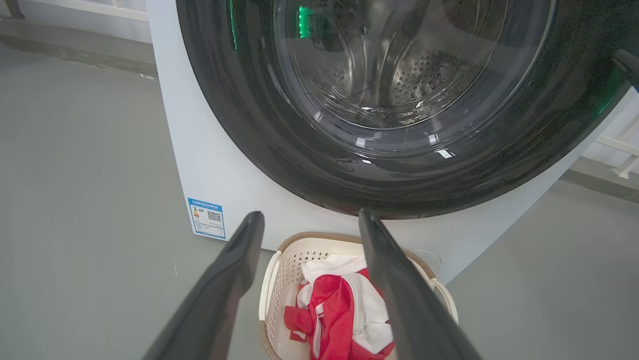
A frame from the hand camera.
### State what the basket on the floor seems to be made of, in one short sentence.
It seems to be made of plastic.

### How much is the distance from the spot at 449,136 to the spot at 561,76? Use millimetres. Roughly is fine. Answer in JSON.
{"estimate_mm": 133}

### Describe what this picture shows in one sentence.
A white front-loading washing machine with a dark round door rim stands on a grey floor, with a basket of red and white laundry in front of it and two dark gripper fingers in the foreground.

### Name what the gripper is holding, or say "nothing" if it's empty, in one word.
Nothing

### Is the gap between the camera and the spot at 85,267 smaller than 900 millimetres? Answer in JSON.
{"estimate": true}

